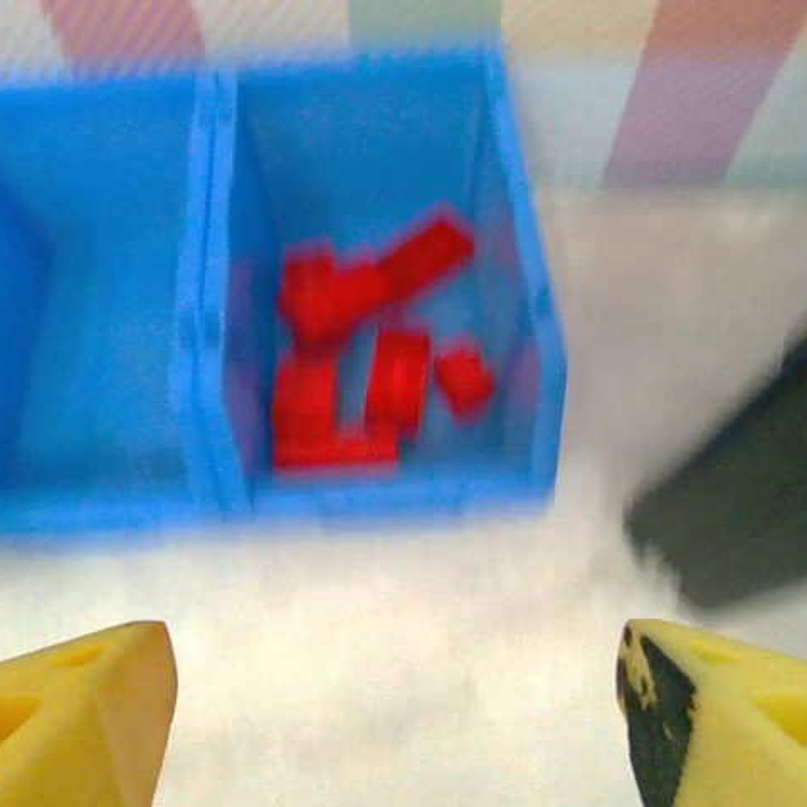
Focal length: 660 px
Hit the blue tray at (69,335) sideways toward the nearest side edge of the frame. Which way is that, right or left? left
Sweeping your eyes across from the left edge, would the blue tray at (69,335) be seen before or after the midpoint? before
